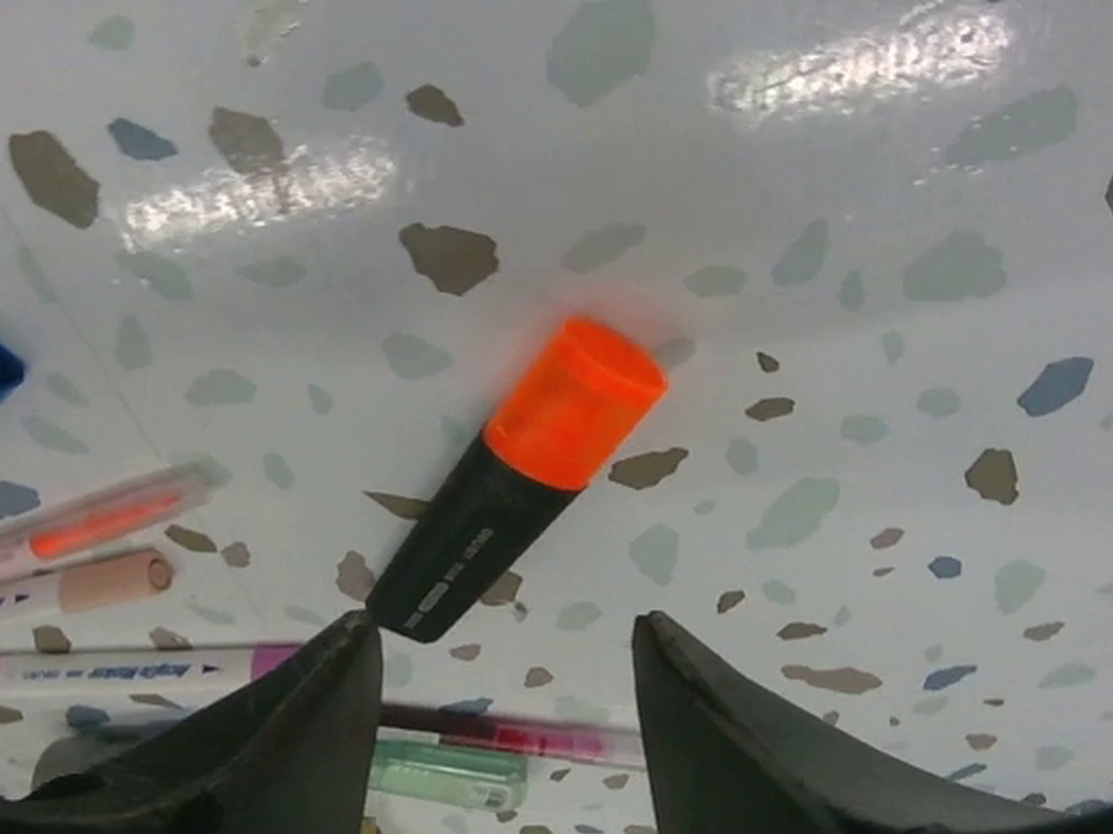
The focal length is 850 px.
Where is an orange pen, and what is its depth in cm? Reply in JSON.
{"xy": [132, 506], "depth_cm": 21.4}
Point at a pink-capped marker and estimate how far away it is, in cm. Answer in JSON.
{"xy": [222, 671], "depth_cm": 25.8}
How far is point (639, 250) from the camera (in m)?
0.17
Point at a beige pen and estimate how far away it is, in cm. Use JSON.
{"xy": [112, 581], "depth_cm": 23.2}
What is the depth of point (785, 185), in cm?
15.5
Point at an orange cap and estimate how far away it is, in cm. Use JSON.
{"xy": [594, 381], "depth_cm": 16.9}
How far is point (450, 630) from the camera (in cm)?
25.0
